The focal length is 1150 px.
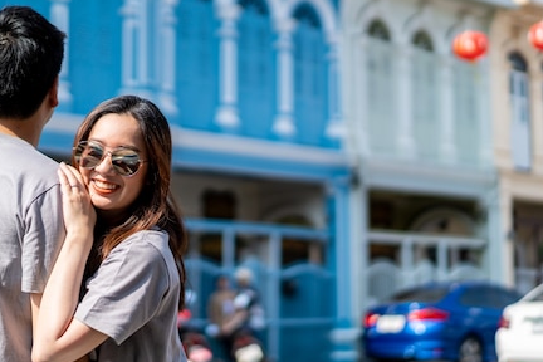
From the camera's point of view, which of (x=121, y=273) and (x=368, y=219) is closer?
(x=121, y=273)

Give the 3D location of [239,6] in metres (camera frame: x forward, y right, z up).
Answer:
(19.37, -0.54, 2.95)

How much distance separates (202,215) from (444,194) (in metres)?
5.23

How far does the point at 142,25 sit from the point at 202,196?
4.05 metres

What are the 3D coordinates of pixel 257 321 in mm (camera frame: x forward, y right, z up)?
(15245, -193, -1859)

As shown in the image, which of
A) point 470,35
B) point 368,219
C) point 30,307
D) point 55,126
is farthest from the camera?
point 368,219

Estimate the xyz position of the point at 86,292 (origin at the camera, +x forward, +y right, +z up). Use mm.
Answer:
(2657, -431, -259)

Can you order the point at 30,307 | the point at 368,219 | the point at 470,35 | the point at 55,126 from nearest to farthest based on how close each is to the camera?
the point at 30,307, the point at 55,126, the point at 470,35, the point at 368,219

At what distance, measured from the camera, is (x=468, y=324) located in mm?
17409

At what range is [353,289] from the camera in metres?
20.2

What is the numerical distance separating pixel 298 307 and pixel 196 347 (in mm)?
5801

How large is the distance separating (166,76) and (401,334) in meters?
5.37

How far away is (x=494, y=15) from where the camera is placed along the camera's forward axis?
24.1 metres

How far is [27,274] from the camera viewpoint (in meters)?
2.53

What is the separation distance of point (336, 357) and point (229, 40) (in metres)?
5.66

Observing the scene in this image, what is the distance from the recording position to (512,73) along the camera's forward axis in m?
24.9

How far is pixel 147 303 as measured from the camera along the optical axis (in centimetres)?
259

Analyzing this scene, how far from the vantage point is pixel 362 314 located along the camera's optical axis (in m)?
20.3

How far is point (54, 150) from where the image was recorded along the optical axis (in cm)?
1646

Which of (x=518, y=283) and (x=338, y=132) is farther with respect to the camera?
(x=518, y=283)

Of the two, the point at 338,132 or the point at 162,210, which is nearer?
the point at 162,210

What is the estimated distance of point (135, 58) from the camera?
17.6 m

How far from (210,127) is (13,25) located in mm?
15925
